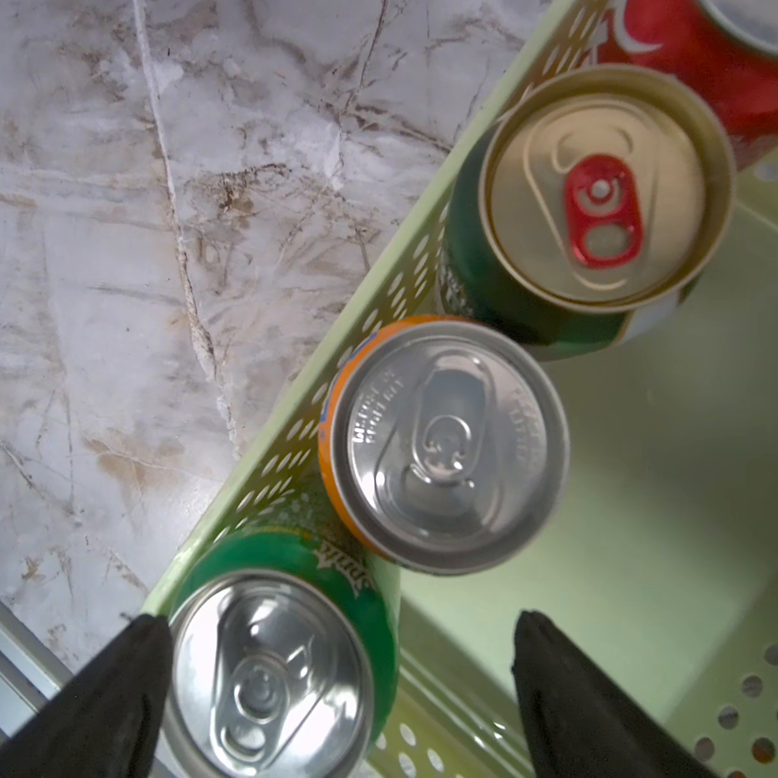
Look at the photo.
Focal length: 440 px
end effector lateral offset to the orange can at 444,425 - 23 mm to the right.
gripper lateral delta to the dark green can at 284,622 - 15 mm to the left.
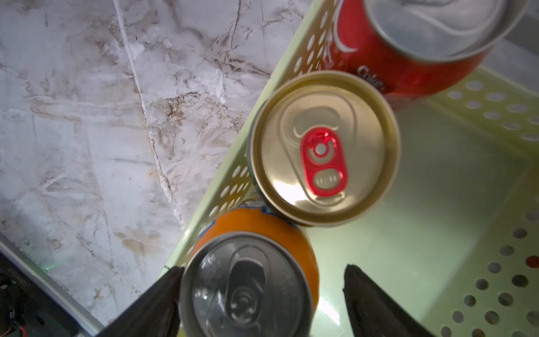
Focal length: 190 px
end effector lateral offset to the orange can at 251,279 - 6 mm to the left.
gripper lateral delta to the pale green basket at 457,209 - 166 mm to the right.
